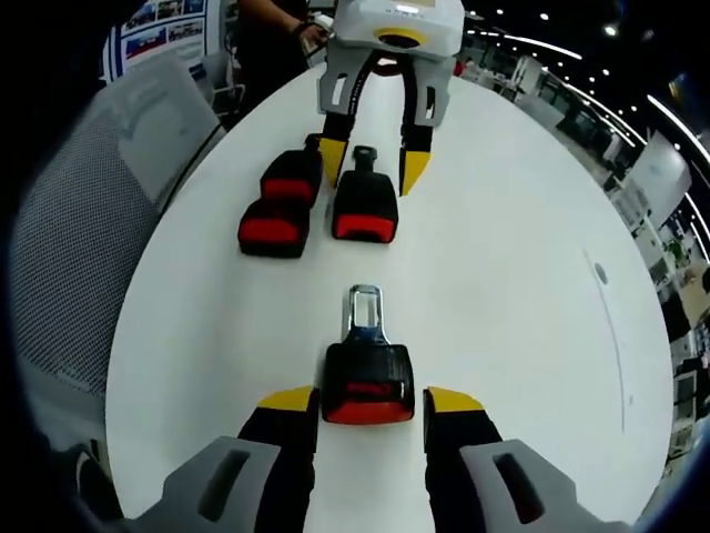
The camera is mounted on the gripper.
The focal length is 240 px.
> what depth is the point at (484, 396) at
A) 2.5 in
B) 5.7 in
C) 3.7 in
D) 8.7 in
B
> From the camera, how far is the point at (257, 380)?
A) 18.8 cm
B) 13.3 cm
B
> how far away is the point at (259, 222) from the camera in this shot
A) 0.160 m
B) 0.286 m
A
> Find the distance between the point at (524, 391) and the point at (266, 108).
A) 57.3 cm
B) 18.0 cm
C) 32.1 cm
A
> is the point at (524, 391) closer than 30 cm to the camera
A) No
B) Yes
B
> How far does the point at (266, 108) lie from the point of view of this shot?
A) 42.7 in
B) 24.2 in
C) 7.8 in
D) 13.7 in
D
